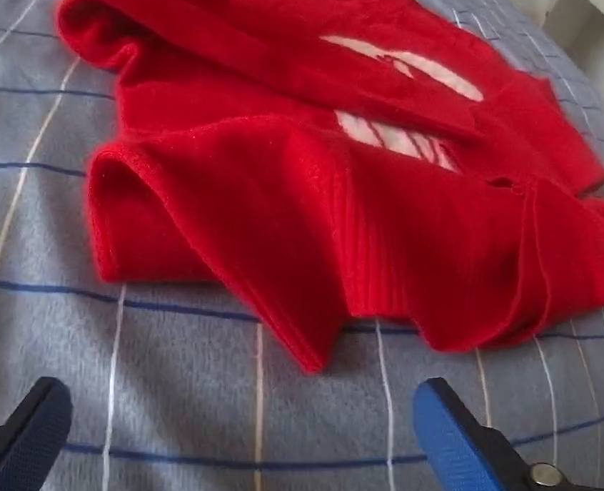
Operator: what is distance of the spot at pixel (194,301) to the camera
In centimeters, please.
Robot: 15.1 centimeters.
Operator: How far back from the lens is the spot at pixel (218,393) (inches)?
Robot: 5.4 inches.
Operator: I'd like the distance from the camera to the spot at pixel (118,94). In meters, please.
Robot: 0.187 meters.
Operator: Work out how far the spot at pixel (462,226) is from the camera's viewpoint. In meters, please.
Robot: 0.195 meters.
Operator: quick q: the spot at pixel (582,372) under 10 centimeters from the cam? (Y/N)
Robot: N.
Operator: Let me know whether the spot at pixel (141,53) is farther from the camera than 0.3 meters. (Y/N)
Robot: N.
